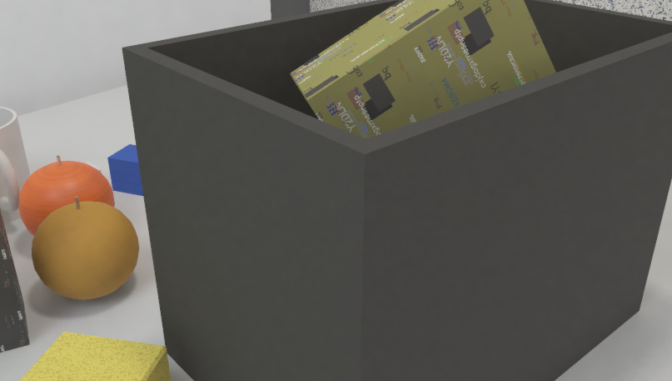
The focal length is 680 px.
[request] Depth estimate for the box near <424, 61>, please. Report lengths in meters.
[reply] approximately 0.369 m
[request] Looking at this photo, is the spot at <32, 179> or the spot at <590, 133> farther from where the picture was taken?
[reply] the spot at <32, 179>
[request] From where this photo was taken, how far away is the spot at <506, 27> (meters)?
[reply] approximately 0.372 m
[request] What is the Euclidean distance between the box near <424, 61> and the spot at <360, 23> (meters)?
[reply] approximately 0.134 m
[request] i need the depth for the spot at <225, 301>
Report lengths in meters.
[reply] approximately 0.385 m
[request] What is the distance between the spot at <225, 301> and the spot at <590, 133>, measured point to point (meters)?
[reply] approximately 0.222 m
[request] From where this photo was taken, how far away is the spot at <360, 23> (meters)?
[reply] approximately 0.490 m
